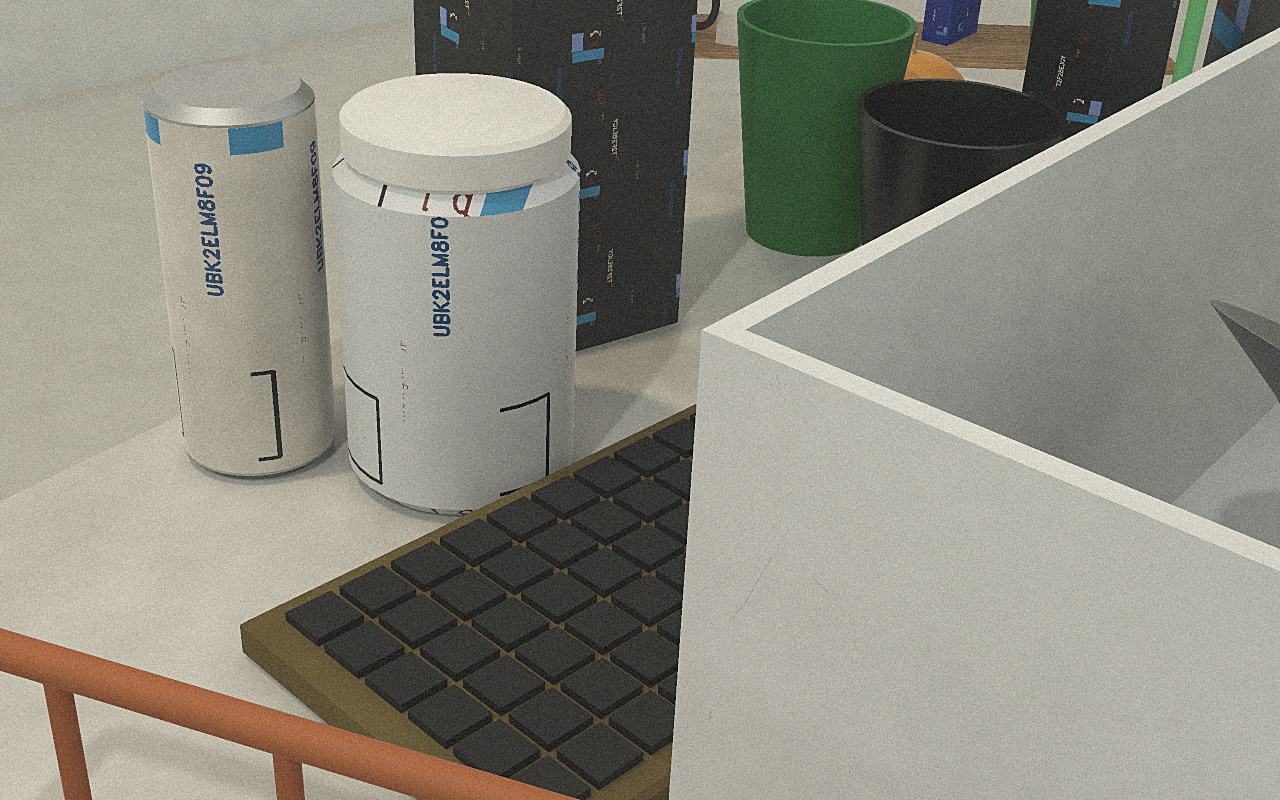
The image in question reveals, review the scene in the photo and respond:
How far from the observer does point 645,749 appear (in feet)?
1.353

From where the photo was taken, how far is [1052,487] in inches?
9.68

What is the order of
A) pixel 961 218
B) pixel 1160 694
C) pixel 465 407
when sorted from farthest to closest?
pixel 465 407, pixel 961 218, pixel 1160 694

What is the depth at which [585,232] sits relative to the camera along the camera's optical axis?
60.8 cm

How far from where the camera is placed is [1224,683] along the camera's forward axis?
0.238m

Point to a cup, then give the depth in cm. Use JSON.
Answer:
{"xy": [810, 114], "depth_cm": 68.2}

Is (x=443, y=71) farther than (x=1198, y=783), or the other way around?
(x=443, y=71)

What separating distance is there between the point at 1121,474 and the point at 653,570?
150mm

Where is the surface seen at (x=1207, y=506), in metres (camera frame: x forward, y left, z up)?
(0.548, -0.199, -0.037)

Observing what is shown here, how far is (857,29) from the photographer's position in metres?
0.730

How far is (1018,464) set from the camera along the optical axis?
0.249 metres

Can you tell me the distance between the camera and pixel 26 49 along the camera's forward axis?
2.561m

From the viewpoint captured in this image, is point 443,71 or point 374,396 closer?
point 374,396

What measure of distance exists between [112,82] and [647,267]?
7.564 ft

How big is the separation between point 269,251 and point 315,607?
11.9 cm

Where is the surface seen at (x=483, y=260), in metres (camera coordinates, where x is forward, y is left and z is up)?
(0.477, 0.048, 0.043)

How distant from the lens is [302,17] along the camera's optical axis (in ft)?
9.608

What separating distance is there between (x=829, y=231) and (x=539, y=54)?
8.06 inches
